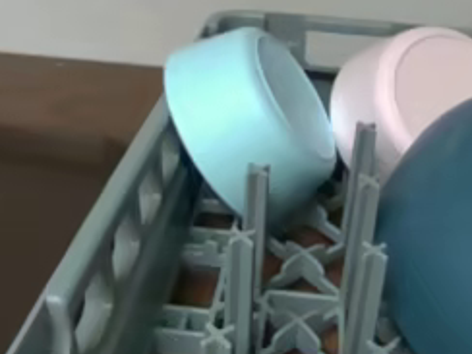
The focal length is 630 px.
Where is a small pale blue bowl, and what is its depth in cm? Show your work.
Location: (244, 105)
Opposite edges: (204, 41), (301, 204)
Size in pixels = √((301 − 204)² + (204 − 41)²) = 190 px
Actual size ≈ 10.4 cm
Depth = focal length × actual size ÷ size in pixels = 630 × 10.4 ÷ 190 = 34.5 cm
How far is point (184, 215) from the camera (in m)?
0.36
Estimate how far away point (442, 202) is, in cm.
26.6
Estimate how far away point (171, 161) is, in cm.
33.8
